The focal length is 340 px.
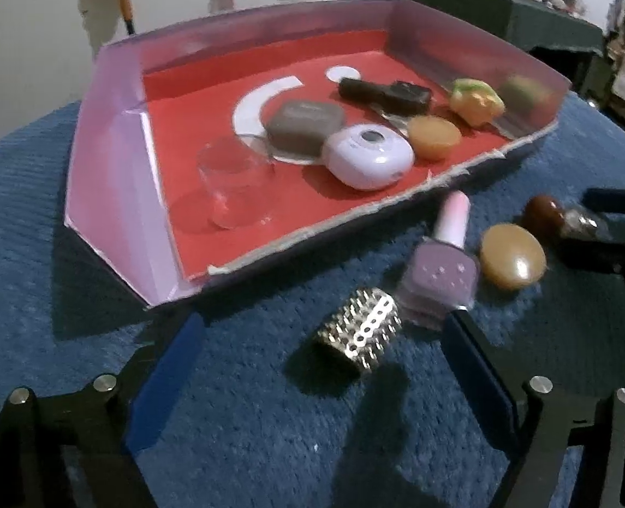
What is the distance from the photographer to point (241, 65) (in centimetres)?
26.7

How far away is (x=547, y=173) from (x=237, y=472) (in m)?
0.28

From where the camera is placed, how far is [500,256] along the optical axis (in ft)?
0.48

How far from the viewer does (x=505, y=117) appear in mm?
256

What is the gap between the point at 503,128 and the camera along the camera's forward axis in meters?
0.24

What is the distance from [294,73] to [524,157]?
217 mm

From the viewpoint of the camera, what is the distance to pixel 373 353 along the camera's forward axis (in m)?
0.12

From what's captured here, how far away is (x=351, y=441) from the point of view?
11.4 centimetres

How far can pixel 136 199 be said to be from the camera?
183 millimetres

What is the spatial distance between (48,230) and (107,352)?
10.6cm

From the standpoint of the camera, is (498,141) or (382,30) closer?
(498,141)

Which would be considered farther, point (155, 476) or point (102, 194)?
point (102, 194)

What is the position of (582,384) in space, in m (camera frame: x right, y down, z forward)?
(0.132, 0.070, 0.118)

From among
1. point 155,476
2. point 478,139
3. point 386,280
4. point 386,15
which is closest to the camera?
point 155,476

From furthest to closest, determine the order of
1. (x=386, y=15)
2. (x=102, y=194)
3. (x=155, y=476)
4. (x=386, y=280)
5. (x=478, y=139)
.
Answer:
1. (x=386, y=15)
2. (x=478, y=139)
3. (x=386, y=280)
4. (x=102, y=194)
5. (x=155, y=476)

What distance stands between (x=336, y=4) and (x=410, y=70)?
10.2 centimetres

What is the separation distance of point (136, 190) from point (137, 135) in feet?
0.24

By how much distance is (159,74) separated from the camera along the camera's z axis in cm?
23.8

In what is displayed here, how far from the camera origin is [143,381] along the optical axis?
7.1 cm

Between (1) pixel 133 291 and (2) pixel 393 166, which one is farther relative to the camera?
(2) pixel 393 166

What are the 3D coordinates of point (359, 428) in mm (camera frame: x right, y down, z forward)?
(18, 68, 117)

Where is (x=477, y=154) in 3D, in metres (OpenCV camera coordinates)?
(0.120, -0.070, 0.216)

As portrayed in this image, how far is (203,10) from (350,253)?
1279 millimetres
